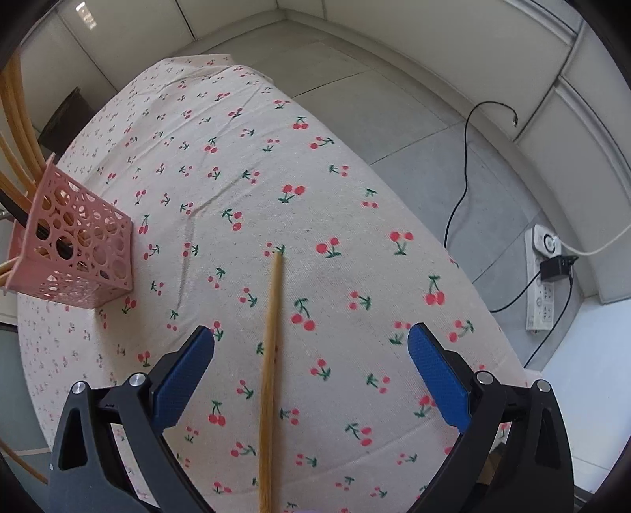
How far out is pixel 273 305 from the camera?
0.136 meters

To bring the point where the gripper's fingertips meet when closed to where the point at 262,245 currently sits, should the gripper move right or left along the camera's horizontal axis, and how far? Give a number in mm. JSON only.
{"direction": "left", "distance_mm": 31}

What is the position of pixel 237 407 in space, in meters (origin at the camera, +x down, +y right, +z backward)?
(0.088, -0.045, -0.123)

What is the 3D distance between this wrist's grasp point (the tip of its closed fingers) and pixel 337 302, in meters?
0.019

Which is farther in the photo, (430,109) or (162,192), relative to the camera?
(430,109)

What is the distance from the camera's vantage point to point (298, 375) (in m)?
0.125

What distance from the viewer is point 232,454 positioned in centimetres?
11.4

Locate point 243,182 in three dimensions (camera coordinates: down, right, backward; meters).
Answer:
(-0.055, -0.048, -0.160)

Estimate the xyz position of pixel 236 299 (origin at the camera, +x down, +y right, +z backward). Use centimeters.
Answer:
(2.3, -4.5, -14.0)

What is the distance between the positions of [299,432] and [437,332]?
98 mm

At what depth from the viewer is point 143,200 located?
0.172 meters

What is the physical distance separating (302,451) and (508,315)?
1.468 ft

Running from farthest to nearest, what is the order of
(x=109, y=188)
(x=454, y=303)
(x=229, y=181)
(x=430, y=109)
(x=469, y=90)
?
(x=430, y=109), (x=469, y=90), (x=109, y=188), (x=229, y=181), (x=454, y=303)

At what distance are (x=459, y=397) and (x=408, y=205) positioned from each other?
412 mm

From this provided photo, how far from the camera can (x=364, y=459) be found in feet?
0.346

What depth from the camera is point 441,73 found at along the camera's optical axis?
15.33 inches

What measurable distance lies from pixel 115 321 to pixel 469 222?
0.545m

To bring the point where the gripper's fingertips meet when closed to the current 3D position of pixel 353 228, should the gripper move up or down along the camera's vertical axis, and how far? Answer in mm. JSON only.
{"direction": "up", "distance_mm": 56}

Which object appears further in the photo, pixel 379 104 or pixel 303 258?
pixel 379 104

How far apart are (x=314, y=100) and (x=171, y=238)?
0.542m

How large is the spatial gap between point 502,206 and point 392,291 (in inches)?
18.63

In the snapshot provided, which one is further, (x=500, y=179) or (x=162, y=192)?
(x=500, y=179)

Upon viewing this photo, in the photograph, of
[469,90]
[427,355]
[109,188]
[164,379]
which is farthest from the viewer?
[469,90]

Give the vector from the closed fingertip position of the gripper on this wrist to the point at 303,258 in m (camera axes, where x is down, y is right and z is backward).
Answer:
(-0.038, -0.005, -0.012)

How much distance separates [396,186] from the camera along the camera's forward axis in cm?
43.3

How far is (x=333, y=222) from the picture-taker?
144 millimetres

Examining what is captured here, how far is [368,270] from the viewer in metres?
0.135
